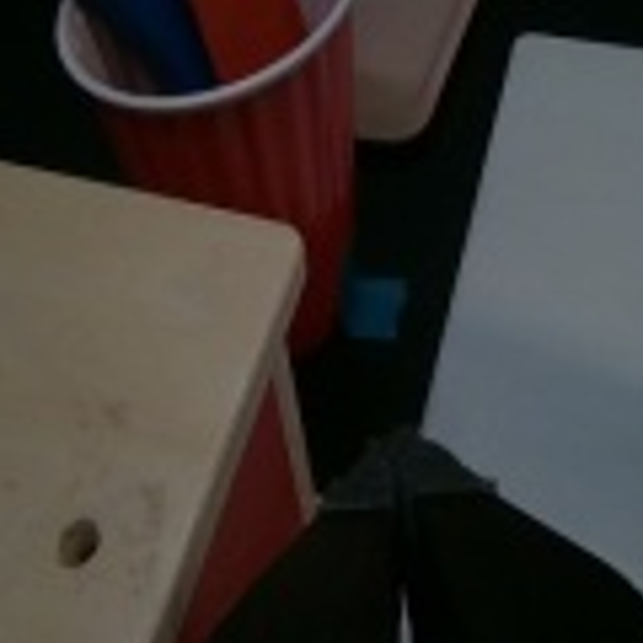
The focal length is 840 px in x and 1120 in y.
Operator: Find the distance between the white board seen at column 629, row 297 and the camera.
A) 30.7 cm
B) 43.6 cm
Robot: A) 30.7 cm
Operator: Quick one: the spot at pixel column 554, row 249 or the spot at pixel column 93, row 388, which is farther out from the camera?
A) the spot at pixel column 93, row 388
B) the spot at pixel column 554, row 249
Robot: B) the spot at pixel column 554, row 249
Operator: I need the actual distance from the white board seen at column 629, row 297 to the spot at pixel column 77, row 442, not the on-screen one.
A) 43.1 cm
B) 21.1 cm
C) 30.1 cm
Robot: B) 21.1 cm
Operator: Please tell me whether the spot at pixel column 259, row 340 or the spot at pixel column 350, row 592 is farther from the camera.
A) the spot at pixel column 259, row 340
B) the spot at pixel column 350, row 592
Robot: A) the spot at pixel column 259, row 340
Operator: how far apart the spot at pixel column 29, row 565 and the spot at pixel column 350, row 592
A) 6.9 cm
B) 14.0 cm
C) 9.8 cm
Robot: C) 9.8 cm
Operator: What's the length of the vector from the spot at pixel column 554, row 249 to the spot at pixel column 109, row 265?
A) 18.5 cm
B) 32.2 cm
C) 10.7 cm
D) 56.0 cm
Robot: A) 18.5 cm
